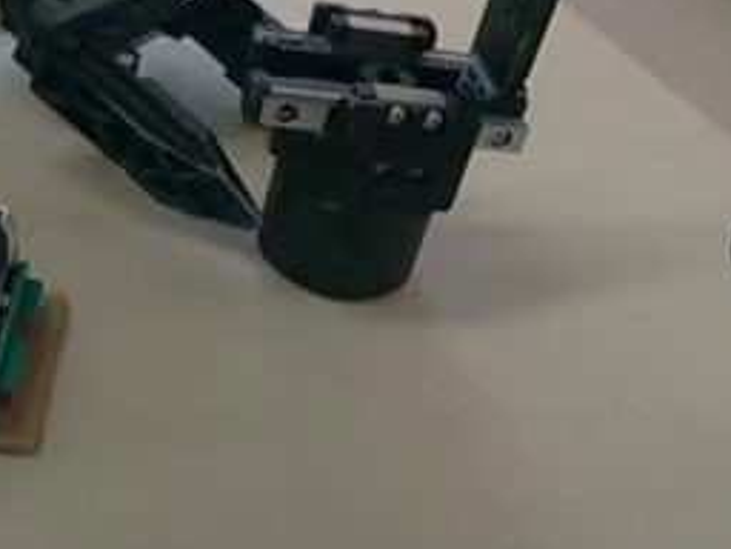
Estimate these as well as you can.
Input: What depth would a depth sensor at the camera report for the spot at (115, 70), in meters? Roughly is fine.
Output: The distance from the camera to the spot at (115, 70) is 0.31 m.
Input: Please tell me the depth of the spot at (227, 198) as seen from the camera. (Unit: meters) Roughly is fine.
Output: The spot at (227, 198) has a depth from the camera of 0.32 m.
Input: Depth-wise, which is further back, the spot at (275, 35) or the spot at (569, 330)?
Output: In terms of distance to the camera, between the spot at (275, 35) and the spot at (569, 330) the larger belongs to the spot at (569, 330).
